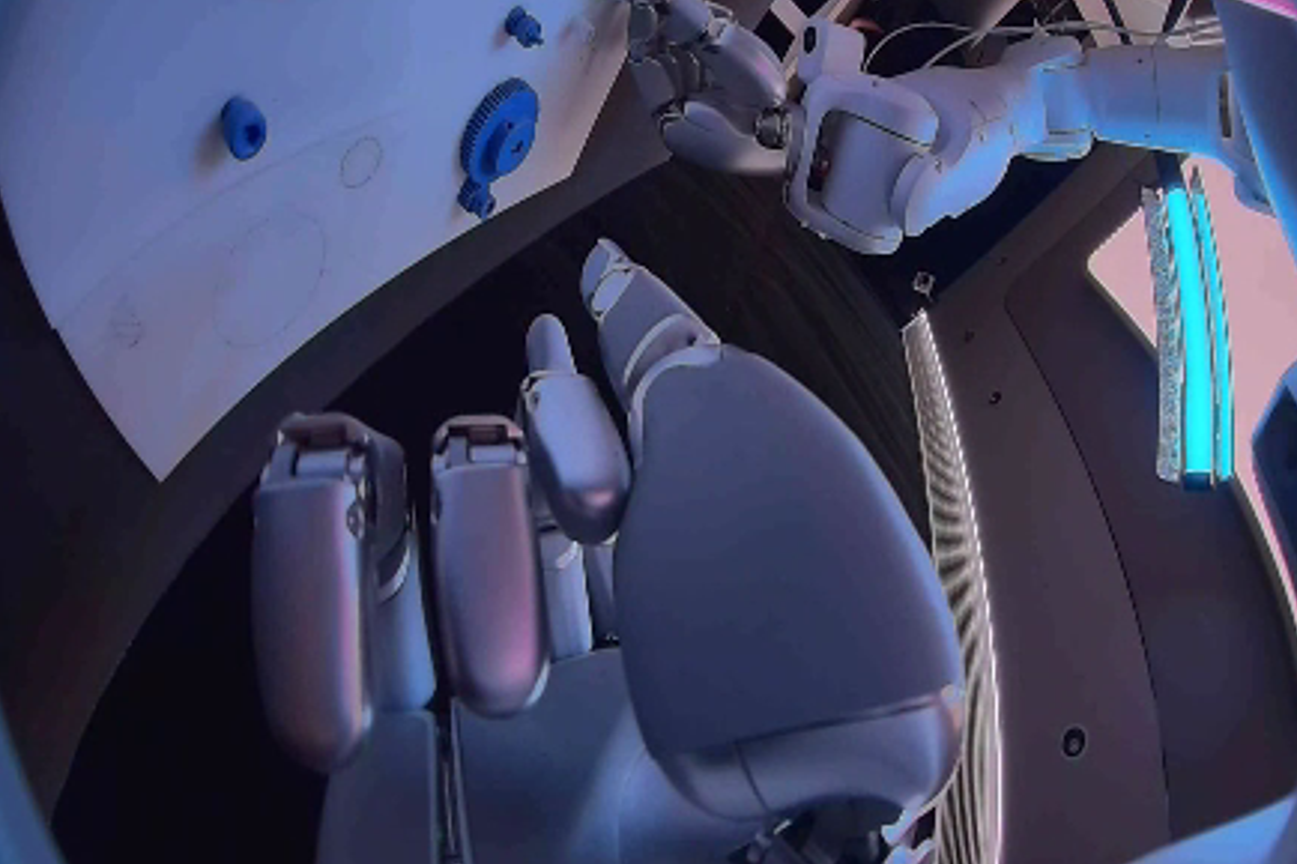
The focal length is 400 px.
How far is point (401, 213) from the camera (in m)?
0.197
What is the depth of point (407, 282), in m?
0.256
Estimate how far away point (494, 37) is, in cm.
16.7
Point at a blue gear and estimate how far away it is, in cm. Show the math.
Position in the image: (500, 133)
Endpoints: (460, 201), (527, 88)
Size in pixels = sqrt((527 - 460)^2 + (201 - 88)^2) = 131 px
True size: about 7.4 cm
Depth = focal length * true size / size in pixels = 400 * 7.4 / 131 = 22.6 cm
